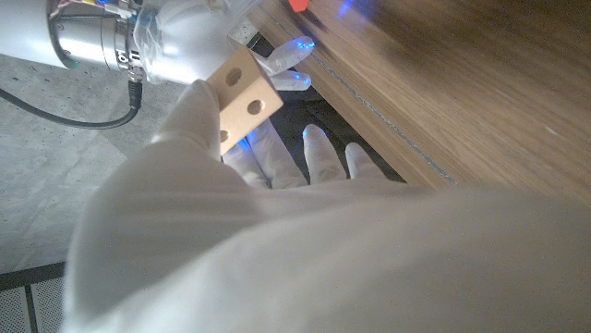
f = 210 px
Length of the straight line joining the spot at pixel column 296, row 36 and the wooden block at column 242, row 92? It's about 373 mm.
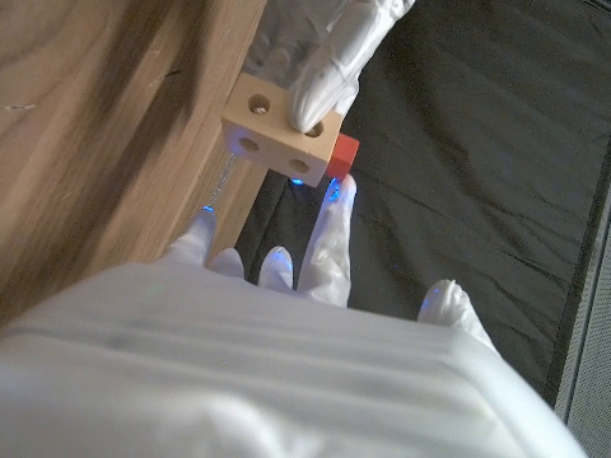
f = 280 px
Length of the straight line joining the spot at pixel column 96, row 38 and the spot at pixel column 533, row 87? It's about 1023 mm.
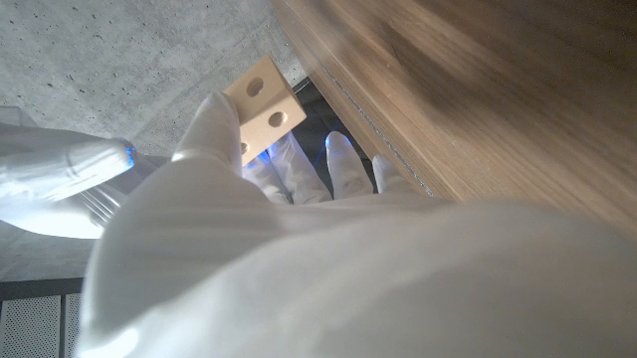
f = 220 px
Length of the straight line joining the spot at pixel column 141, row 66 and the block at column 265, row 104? It's about 748 mm.
